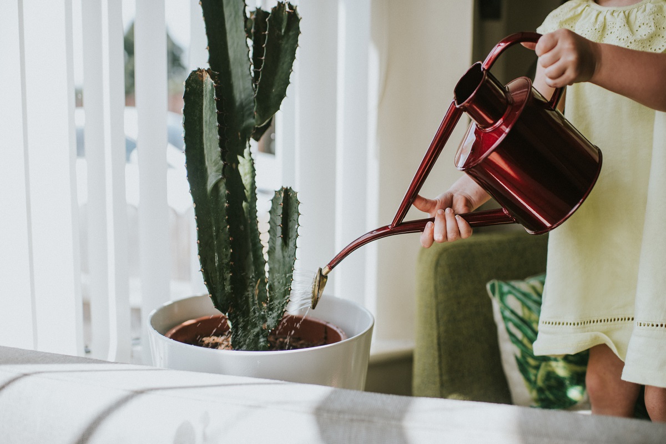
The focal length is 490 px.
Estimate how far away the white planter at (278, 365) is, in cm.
58.2
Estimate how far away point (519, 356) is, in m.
1.12
